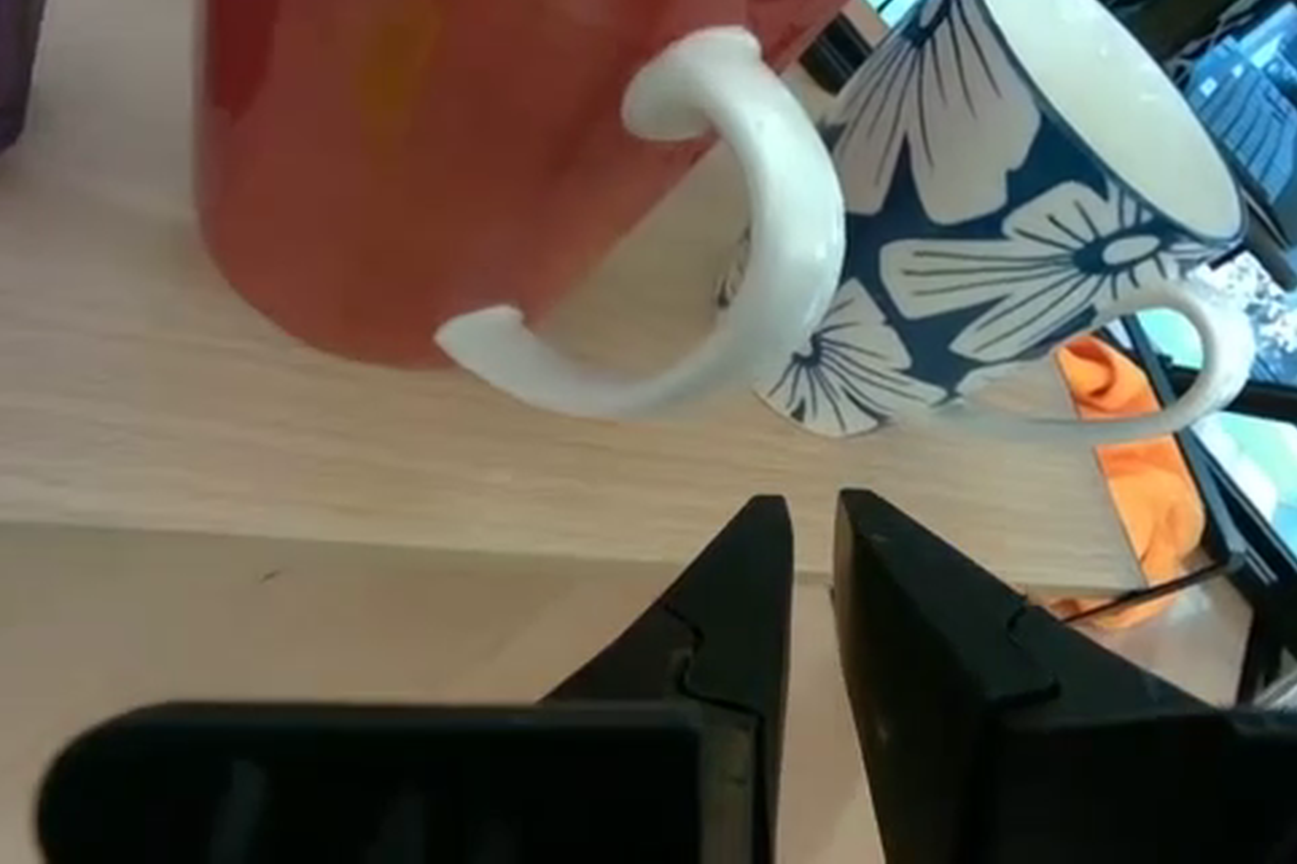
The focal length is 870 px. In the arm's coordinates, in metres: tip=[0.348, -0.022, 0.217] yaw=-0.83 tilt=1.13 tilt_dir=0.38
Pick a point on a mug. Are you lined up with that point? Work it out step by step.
Mug: pixel (480, 55)
Spot straight below the gripper: (526, 697)
Offset right in the picture ≈ -0.054 m
Offset up in the picture ≈ 0.046 m
Picture right, in the arm's axes = (cos(yaw), sin(yaw)) = (cos(-0.83), sin(-0.83)) = (0.675, -0.738)
Picture up, in the arm's axes = (-sin(yaw), cos(yaw)) = (0.738, 0.675)
Move = offset right · picture right + offset up · picture up = -0.054 · (0.675, -0.738) + 0.046 · (0.738, 0.675) = (-0.003, 0.071) m
Goal = tip + move = (0.348, -0.022) + (-0.003, 0.071) = (0.345, 0.049) m
Distance to move = √((-0.003)² + 0.071²) = 0.071 m
Lined up (within 0.02 m)? 0.071 ≥ 0.02, so no
